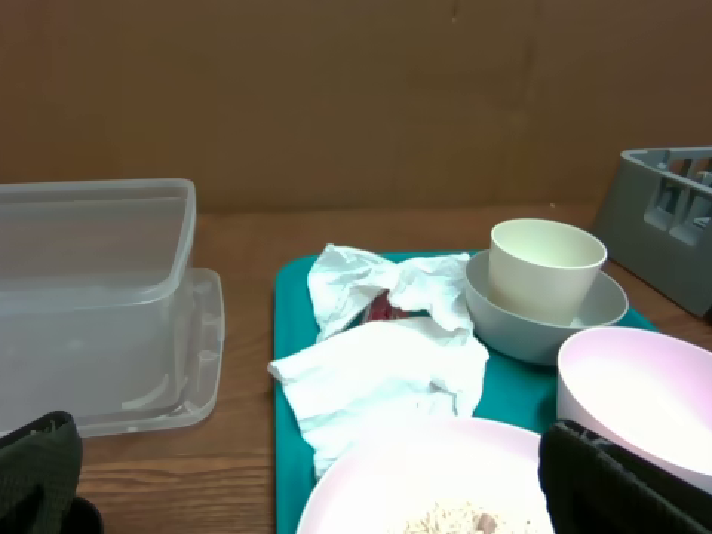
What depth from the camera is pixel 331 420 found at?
30.9 cm

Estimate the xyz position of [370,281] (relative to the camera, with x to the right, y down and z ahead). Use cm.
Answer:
(1.1, 1.2, 40.8)

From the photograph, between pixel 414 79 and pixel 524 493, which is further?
pixel 414 79

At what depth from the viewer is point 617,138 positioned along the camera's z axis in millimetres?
659

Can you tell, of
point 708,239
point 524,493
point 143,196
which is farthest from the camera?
point 708,239

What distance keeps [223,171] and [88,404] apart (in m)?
0.350

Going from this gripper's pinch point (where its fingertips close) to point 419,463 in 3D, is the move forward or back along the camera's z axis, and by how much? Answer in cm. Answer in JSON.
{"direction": "forward", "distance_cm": 18.8}

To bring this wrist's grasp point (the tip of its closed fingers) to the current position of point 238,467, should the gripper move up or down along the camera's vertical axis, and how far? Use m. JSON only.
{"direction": "down", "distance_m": 0.087}

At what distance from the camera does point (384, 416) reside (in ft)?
1.037

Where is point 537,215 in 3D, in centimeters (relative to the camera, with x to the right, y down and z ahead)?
(23.2, -6.6, 64.2)

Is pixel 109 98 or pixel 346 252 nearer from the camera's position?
pixel 346 252

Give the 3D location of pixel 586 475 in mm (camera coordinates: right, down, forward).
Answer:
(39, 35, 84)

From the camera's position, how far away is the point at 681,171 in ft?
1.866

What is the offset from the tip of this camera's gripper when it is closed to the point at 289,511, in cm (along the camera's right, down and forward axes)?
(-2.6, 9.8, 16.2)

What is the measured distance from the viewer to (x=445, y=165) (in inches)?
24.80

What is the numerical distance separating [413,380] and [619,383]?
139 millimetres

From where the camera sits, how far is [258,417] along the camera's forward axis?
319 mm

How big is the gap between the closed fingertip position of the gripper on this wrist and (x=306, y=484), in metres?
0.200

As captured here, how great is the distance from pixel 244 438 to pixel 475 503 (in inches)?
5.61

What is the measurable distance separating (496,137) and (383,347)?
381 mm

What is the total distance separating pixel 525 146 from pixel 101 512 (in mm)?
601

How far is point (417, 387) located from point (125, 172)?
0.435 m

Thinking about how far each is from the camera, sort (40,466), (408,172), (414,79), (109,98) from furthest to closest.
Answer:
(408,172) > (414,79) > (109,98) > (40,466)

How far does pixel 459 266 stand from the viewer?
0.424 metres

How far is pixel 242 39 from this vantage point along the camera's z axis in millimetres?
506

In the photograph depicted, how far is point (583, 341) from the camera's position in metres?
0.334

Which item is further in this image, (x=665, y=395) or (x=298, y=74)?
(x=298, y=74)
